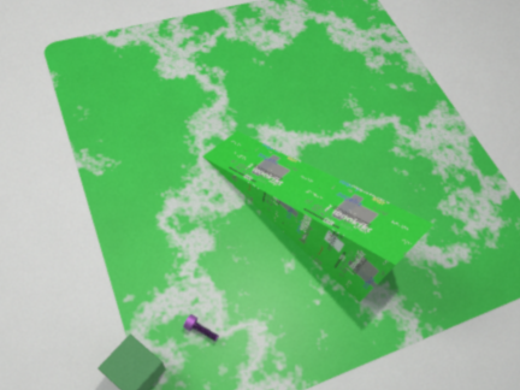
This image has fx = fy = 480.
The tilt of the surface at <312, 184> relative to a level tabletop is 24°.
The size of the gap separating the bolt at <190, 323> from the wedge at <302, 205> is 96 millimetres.
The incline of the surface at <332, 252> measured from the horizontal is 90°.
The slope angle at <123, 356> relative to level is 0°.
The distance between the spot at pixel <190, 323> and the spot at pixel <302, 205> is 117 millimetres.
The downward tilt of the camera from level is 59°.
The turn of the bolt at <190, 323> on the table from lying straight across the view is 29°.
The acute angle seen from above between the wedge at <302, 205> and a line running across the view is 45°.
